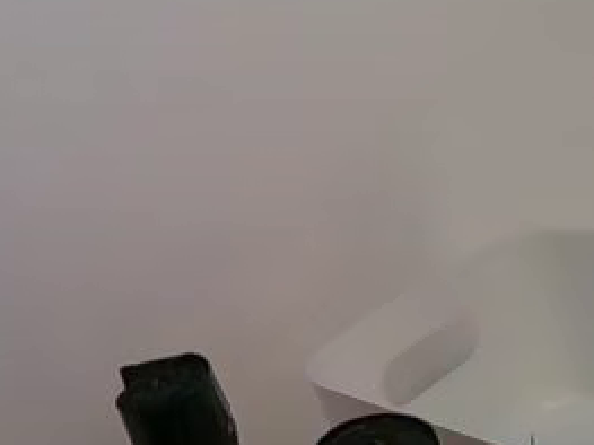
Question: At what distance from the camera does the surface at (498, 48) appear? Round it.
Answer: 63 cm.

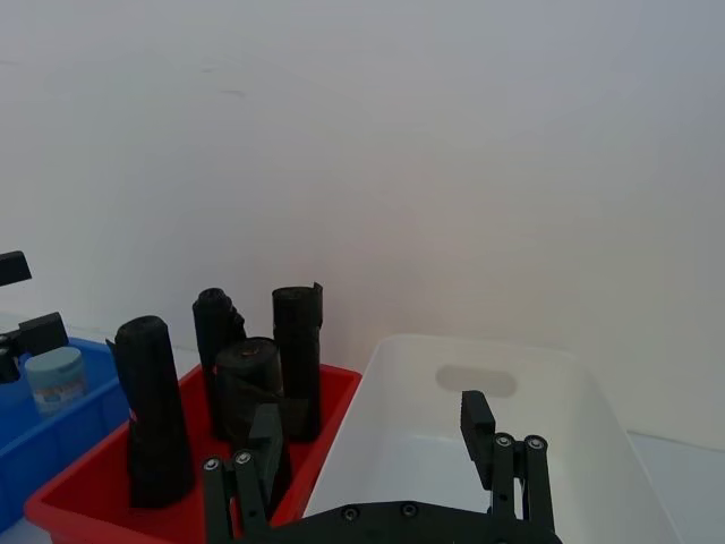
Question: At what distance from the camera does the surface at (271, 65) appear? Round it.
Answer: 48 cm.

